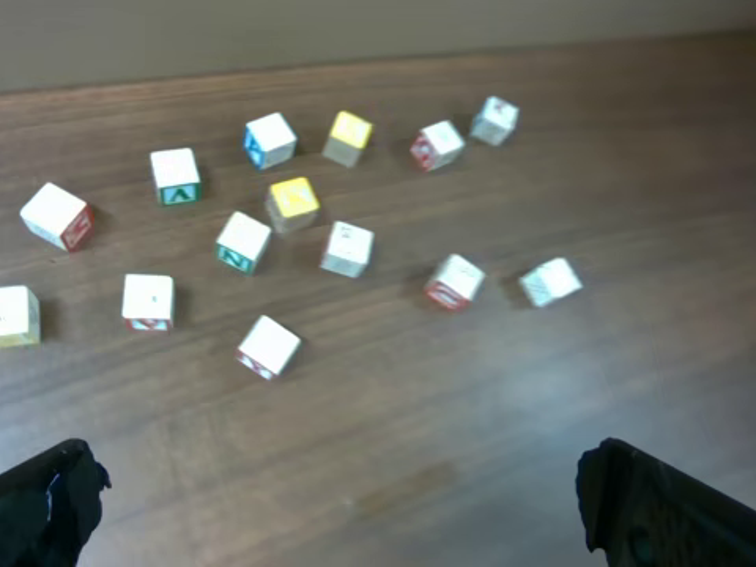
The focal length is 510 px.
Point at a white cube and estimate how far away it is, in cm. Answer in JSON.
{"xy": [54, 213], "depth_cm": 34.1}
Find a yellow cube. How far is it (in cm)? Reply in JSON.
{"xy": [352, 128], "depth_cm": 43.1}
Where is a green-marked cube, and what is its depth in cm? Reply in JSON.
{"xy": [174, 163], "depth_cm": 37.8}
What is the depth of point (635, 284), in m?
0.494
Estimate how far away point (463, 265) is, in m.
0.411
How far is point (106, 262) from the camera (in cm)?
36.8
